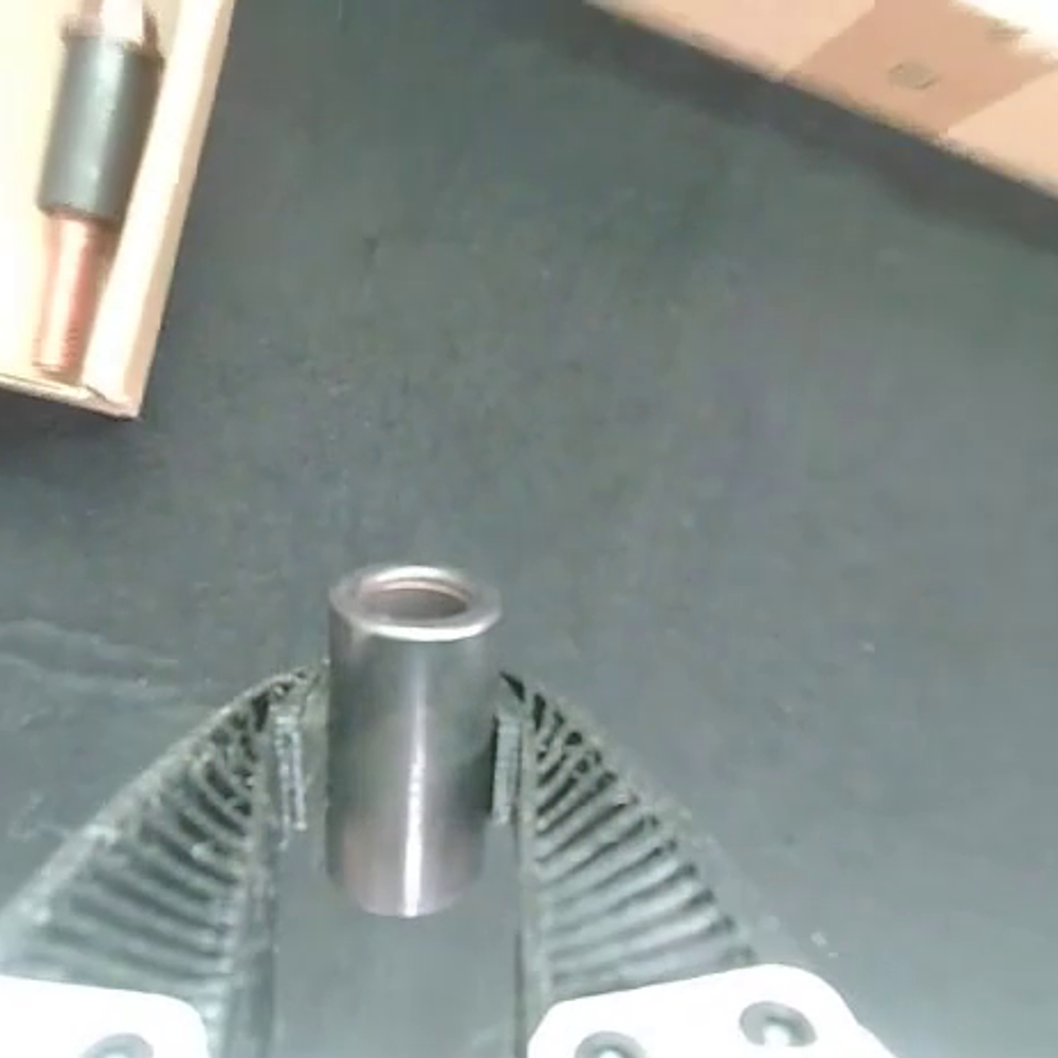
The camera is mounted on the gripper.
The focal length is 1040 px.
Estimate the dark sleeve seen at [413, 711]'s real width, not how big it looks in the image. about 1.9 centimeters
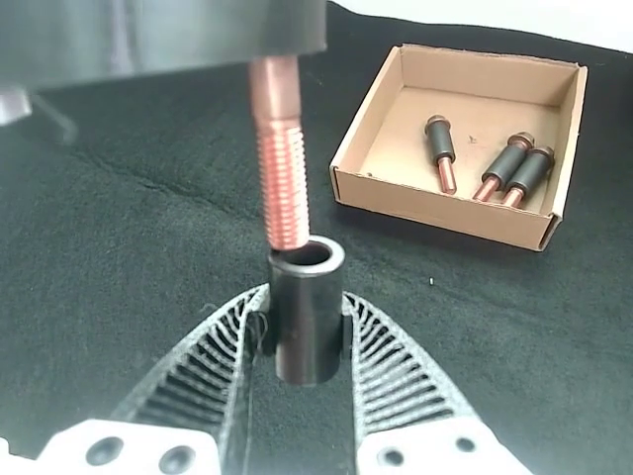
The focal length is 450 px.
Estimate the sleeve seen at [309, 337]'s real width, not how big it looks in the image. about 1.9 centimeters
